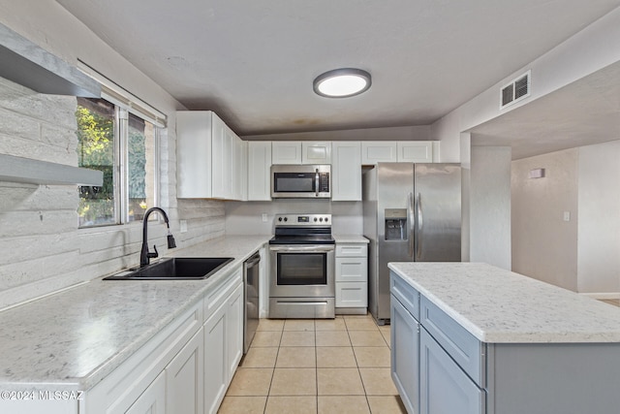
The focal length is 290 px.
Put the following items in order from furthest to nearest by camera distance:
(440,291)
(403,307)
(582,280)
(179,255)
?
(582,280) > (179,255) > (403,307) > (440,291)

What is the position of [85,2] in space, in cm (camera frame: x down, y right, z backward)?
(-97, -107, -137)

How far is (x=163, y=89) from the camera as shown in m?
2.39

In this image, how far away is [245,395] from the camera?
2031mm

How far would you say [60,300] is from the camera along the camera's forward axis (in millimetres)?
1243

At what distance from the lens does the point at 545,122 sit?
106 inches

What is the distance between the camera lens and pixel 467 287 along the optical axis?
1.45 m

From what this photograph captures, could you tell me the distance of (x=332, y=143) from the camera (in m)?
3.68

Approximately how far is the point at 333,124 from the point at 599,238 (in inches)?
159

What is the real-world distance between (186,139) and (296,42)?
4.48 feet

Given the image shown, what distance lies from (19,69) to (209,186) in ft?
5.29

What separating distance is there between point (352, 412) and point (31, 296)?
1849 mm

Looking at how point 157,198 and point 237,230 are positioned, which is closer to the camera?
point 157,198

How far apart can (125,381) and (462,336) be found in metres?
1.17

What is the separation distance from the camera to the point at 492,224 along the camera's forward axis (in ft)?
12.2

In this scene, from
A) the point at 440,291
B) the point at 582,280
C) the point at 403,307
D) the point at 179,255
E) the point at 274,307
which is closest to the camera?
the point at 440,291

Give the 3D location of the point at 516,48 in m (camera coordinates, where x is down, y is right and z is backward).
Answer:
(-1.05, 1.37, -1.91)

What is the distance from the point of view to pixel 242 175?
3.64m

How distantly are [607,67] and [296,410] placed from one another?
2.75 meters

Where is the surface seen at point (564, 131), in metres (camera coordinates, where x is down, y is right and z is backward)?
(-0.80, 2.70, -3.06)

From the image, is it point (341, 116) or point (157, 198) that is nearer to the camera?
point (157, 198)

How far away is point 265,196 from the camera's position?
3736 millimetres

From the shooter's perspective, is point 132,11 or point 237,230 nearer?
point 132,11
